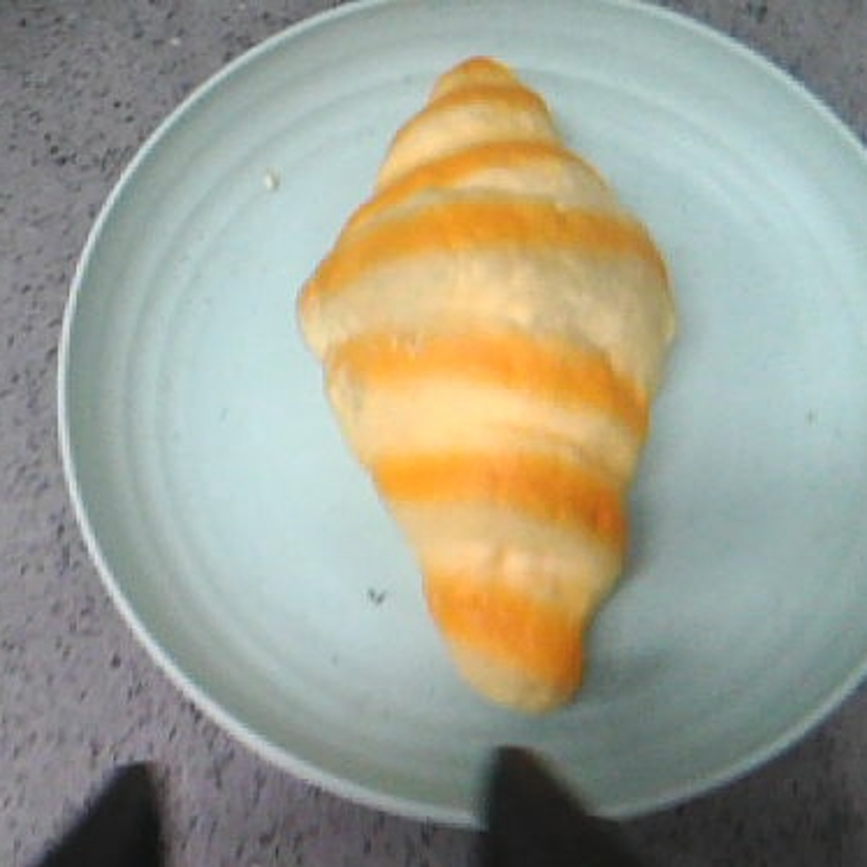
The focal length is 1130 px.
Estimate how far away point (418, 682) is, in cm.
26.1
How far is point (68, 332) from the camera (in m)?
0.262
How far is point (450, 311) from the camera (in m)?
0.237
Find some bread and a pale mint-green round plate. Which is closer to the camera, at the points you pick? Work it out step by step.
Bread: at (485, 311), depth ≈ 23.6 cm
Pale mint-green round plate: at (793, 492), depth ≈ 26.9 cm
Comparison: 23.6 < 26.9
Answer: bread
